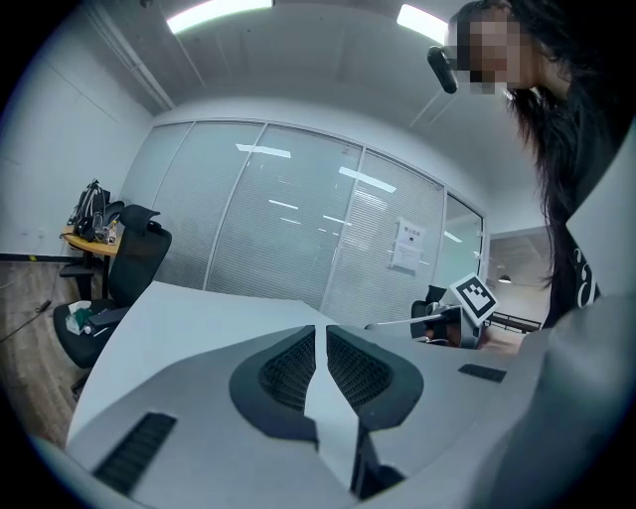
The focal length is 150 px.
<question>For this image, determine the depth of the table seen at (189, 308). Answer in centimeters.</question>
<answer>About 48 centimeters from the camera.</answer>
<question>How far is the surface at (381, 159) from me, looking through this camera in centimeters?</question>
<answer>136 centimeters or so.</answer>
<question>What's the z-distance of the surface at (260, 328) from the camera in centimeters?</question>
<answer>Roughly 57 centimeters from the viewpoint.</answer>
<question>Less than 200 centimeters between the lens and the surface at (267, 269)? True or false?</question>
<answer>True</answer>
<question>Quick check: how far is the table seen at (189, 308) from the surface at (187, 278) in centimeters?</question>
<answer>About 97 centimeters, straight-line.</answer>
